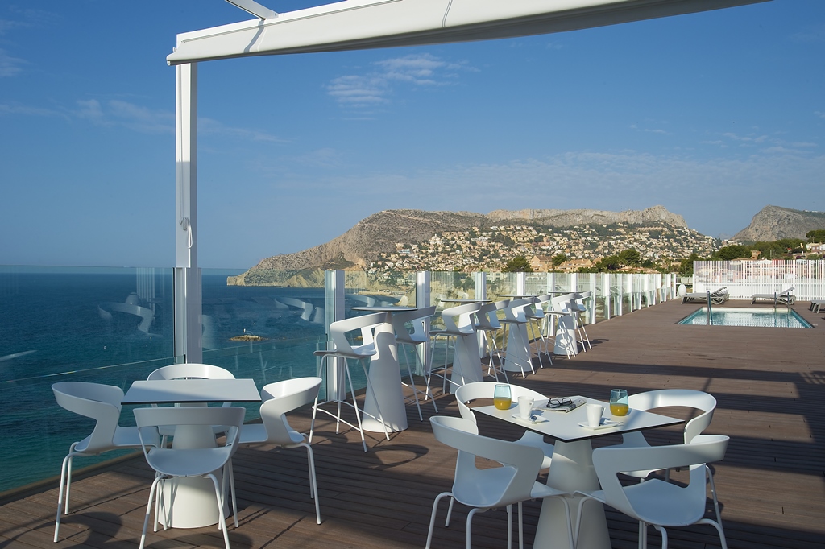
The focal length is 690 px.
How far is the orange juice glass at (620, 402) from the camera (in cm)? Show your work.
Edge pixels: (619, 389), (619, 416)
Physical span ≈ 13.3 cm
Span in the image = 416 - 389 = 27 px
Depth = focal length · physical span / span in the image = 690 · 13.3 / 27 = 339.9 cm
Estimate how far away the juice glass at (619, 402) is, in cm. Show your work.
Edge pixels: (619, 389), (619, 416)
Physical span ≈ 13.3 cm
Span in the image = 416 - 389 = 27 px
Depth = focal length · physical span / span in the image = 690 · 13.3 / 27 = 339.9 cm
